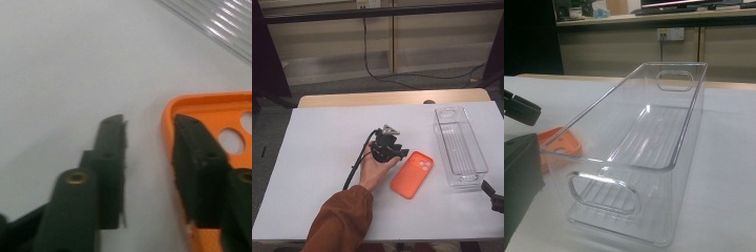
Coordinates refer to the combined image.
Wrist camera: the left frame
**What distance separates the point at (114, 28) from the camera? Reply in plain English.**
In camera coordinates, the point at (114, 28) has a depth of 18.6 centimeters.

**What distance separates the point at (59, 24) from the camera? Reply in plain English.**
In camera coordinates, the point at (59, 24) has a depth of 17.9 centimeters.

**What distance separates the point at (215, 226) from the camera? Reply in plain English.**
In camera coordinates, the point at (215, 226) has a depth of 8.0 centimeters.

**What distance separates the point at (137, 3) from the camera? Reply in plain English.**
In camera coordinates, the point at (137, 3) has a depth of 20.4 centimeters.

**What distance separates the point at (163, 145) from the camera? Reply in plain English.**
In camera coordinates, the point at (163, 145) has a depth of 14.5 centimeters.

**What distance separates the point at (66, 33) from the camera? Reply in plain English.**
In camera coordinates, the point at (66, 33) has a depth of 17.6 centimeters.

